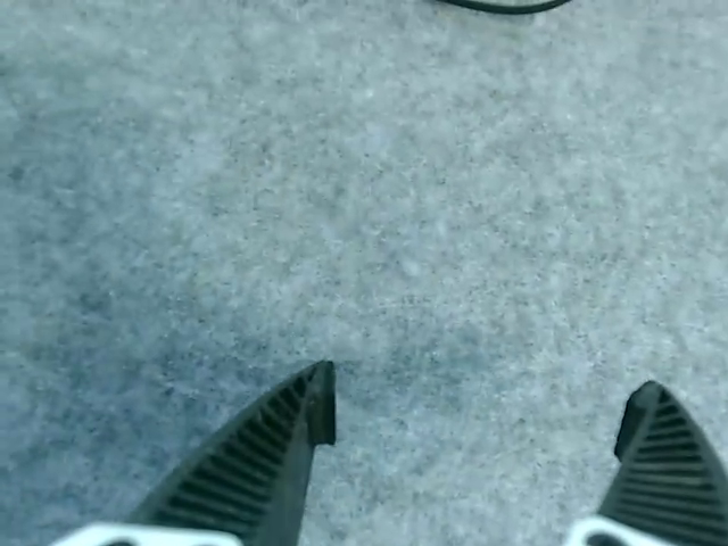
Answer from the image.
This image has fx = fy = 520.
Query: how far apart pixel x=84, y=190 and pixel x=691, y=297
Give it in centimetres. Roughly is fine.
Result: 21 cm
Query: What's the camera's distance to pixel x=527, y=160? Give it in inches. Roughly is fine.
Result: 8 in
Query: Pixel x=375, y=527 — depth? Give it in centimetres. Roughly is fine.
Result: 15 cm
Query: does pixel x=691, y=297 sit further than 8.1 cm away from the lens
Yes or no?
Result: yes
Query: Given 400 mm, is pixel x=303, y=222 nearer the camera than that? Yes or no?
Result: yes
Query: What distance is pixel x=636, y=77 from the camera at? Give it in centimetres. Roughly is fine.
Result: 21 cm
